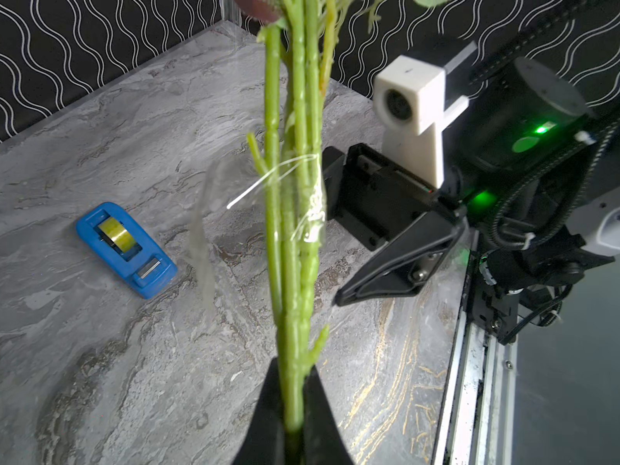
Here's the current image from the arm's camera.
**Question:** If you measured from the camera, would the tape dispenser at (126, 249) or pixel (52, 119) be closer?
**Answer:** The tape dispenser at (126, 249)

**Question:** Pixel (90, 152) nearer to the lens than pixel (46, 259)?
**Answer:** Nope

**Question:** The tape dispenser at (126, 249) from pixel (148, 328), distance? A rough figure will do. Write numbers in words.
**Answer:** Nine centimetres

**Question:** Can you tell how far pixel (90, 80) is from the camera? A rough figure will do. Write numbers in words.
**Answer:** Forty-two centimetres

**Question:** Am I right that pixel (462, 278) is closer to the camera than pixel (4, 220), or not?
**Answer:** Nope

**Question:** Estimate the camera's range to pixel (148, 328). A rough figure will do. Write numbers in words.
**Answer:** Thirty-one centimetres

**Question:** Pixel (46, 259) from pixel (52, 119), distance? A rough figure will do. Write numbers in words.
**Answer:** Twenty-four centimetres

